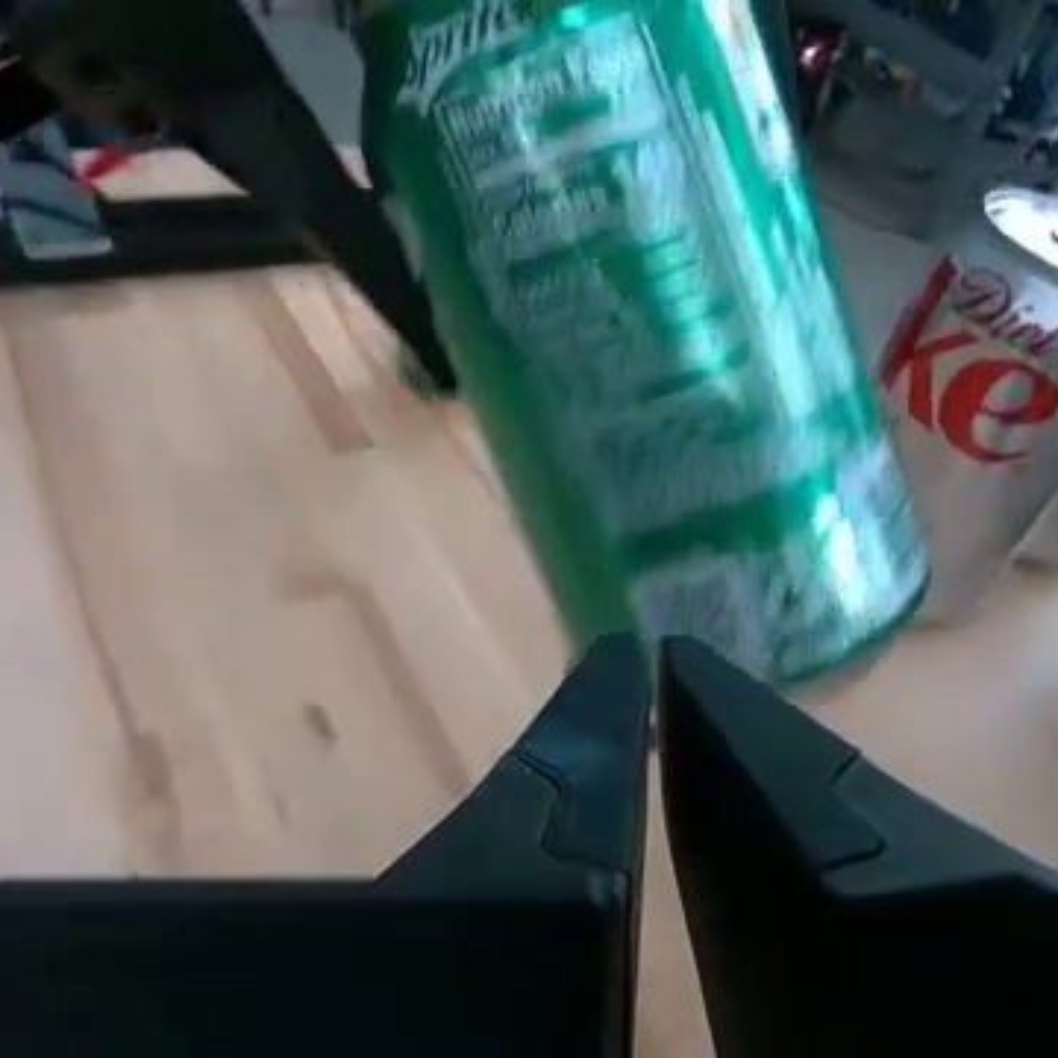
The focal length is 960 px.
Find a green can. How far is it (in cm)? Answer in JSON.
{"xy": [574, 121], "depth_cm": 12.4}
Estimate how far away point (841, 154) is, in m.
3.475
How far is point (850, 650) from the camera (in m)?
0.148
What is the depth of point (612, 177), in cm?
12.6
